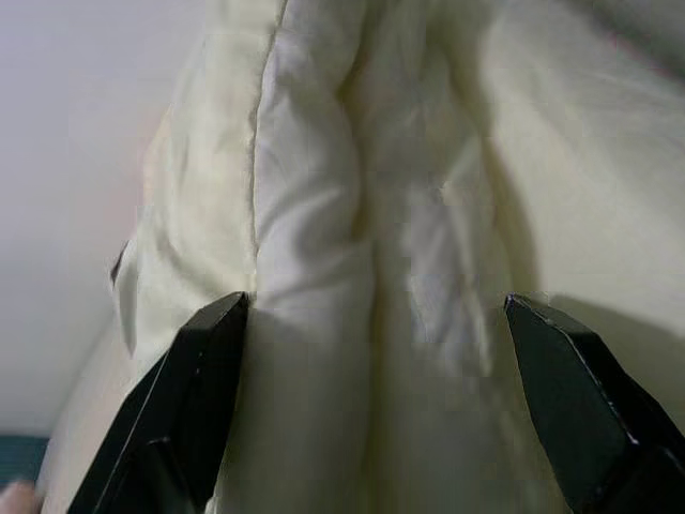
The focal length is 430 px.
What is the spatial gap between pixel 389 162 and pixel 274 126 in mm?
36

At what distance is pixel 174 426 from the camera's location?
0.223 feet

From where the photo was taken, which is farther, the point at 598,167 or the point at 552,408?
the point at 598,167

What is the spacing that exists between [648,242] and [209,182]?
0.13m

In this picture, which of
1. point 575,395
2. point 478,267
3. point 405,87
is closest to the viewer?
point 575,395

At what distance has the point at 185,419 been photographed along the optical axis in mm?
71

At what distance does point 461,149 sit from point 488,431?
3.48 inches

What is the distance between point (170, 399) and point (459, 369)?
6.1 cm

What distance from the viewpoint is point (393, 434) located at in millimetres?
94

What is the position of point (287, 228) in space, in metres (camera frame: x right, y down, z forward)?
(-0.013, -0.006, 0.109)

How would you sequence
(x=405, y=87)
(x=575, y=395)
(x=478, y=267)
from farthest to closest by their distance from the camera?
(x=405, y=87), (x=478, y=267), (x=575, y=395)

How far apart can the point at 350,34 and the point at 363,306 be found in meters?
0.10

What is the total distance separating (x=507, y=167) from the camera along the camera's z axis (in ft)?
0.46

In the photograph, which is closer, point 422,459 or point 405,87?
point 422,459

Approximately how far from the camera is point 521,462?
9.3 cm

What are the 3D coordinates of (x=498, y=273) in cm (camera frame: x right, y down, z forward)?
(4.2, 0.6, 11.7)

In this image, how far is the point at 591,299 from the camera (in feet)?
0.35

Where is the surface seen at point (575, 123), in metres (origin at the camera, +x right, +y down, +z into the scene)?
(0.071, -0.039, 0.132)

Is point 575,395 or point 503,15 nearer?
point 575,395

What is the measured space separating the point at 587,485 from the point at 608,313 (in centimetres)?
4.4

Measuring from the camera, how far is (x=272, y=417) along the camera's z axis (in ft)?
0.29

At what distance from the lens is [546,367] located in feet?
0.29

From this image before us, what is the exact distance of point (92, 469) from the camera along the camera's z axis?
65 mm
